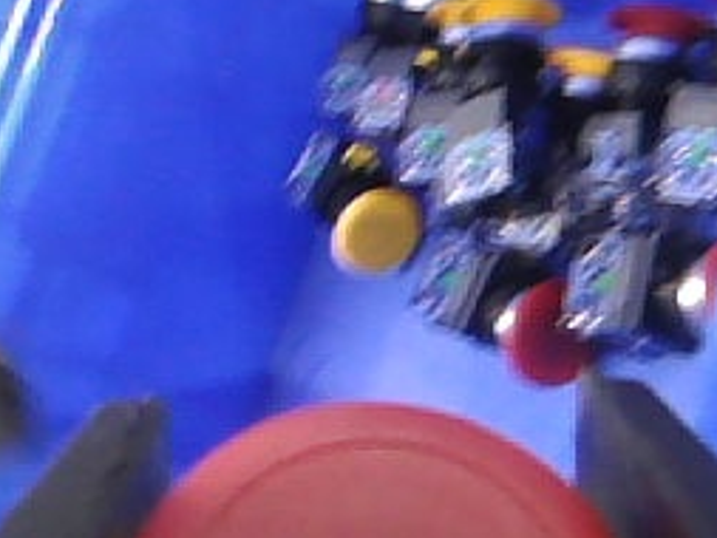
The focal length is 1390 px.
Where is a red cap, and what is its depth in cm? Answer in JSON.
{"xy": [545, 352], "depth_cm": 48.0}
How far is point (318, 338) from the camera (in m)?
0.625
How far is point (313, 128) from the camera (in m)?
0.657
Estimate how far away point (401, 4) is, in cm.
60.8
